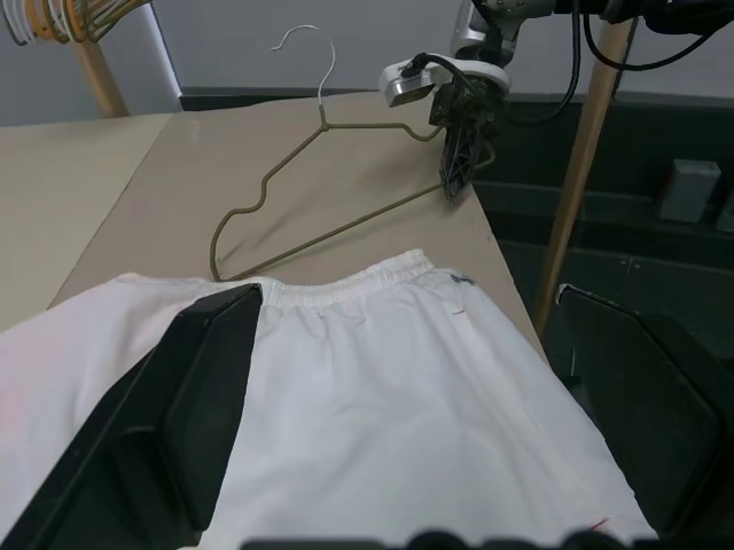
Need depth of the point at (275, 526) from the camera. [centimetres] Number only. 22.5
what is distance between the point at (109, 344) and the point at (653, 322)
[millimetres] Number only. 280
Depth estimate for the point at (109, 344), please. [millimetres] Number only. 269
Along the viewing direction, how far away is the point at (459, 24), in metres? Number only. 0.428
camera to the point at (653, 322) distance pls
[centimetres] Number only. 7.8
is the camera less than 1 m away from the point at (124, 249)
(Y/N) Y
